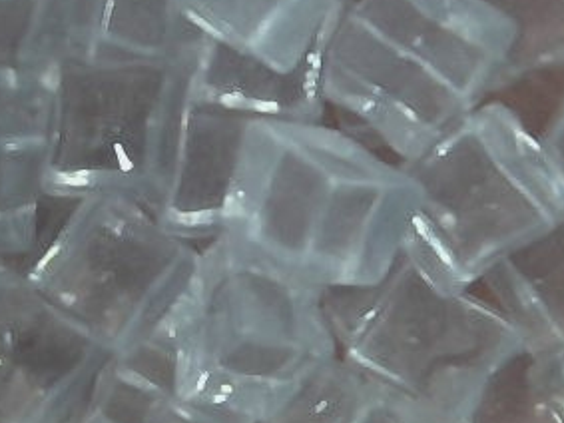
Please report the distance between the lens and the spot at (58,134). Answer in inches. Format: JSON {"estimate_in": 5.9}
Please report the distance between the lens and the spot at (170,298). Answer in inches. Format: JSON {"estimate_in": 6.3}
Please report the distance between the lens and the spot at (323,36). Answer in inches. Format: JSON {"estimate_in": 6.0}
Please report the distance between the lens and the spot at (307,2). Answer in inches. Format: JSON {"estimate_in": 5.8}
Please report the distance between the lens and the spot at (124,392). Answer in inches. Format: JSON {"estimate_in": 6.2}
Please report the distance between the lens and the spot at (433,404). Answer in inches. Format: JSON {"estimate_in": 6.8}
